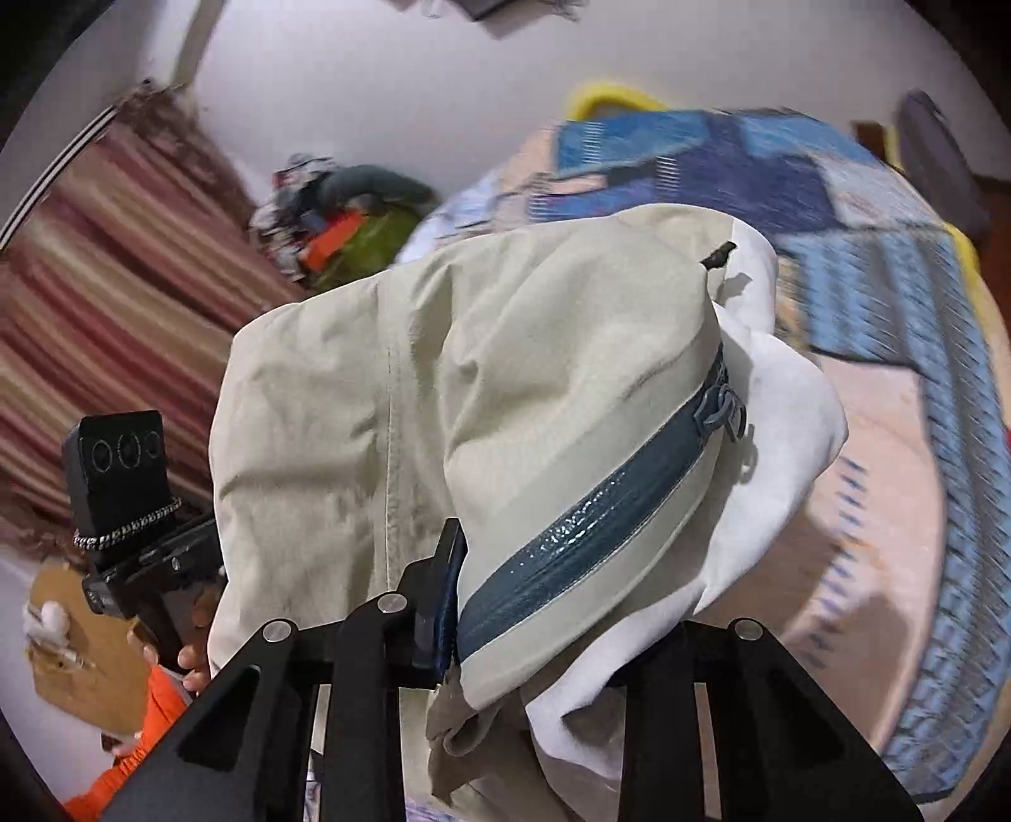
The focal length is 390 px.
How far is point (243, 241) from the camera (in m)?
1.411
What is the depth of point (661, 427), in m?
0.066
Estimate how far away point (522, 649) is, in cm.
6.3
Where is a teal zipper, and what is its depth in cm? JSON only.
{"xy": [594, 506], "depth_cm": 6.4}
